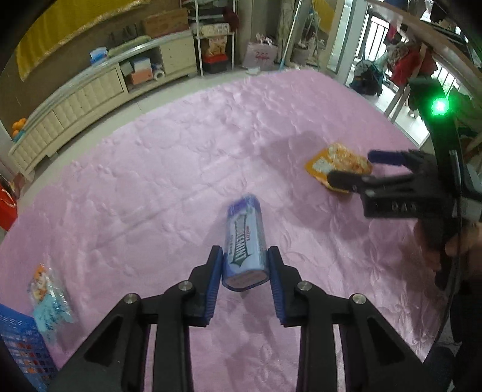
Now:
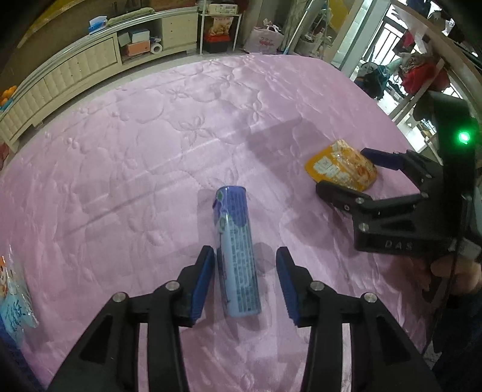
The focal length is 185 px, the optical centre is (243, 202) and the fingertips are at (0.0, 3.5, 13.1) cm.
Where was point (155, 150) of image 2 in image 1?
[179, 170]
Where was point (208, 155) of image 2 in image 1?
[222, 170]
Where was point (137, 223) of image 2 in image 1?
[171, 226]
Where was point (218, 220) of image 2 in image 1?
[233, 219]
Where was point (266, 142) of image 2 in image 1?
[267, 154]
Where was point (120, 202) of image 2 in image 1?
[154, 212]
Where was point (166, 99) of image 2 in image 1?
[181, 127]
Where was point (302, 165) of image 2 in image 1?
[300, 168]
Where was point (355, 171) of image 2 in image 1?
[349, 167]
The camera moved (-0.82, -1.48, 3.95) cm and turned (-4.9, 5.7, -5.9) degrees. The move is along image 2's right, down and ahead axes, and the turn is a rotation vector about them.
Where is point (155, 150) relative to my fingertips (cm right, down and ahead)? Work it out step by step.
Same point in image 1: (179, 170)
Lens distortion: too large to triangulate
Depth by eye ≈ 15.1 cm
Right of the camera ≈ -8.1 cm
Down from the camera ≈ -4.7 cm
Offset = (right, down, depth) - fingertips = (-8.1, -4.7, 15.1) - (0.0, 3.5, 13.1) = (-8.1, -8.2, 2.0) cm
Between the fingers? no
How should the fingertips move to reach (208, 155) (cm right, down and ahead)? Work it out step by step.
Same point in image 1: (222, 170)
Lens distortion: small
With the camera's turn undone = (222, 170) rotated by (4.9, -5.7, 5.9) degrees = (207, 150)
Parallax in y = 150 - 155 = -5 px, too small to triangulate
Depth by eye ≈ 15.7 cm
Right of the camera ≈ -3.1 cm
Down from the camera ≈ -4.1 cm
Offset = (right, down, depth) - fingertips = (-3.1, -4.1, 15.7) - (0.0, 3.5, 13.1) = (-3.1, -7.6, 2.6) cm
Between the fingers? no
